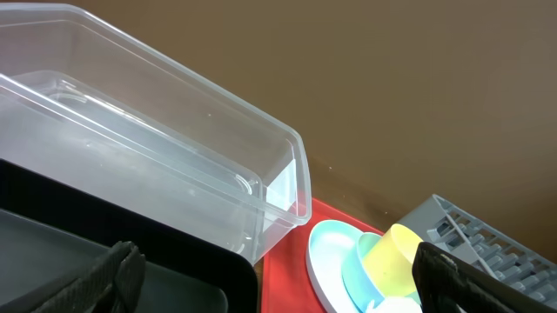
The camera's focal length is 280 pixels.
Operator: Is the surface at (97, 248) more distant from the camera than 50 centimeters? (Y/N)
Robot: N
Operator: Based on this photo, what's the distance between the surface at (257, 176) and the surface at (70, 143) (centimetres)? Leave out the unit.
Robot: 23
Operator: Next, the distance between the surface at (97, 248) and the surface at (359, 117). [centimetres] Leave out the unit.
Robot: 53
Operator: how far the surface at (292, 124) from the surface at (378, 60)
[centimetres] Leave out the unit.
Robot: 22
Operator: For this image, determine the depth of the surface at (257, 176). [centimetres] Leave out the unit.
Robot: 42
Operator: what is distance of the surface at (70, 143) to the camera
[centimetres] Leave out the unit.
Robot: 24
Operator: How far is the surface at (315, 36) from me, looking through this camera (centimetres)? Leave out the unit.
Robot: 53
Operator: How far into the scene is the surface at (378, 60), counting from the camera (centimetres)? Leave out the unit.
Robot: 56
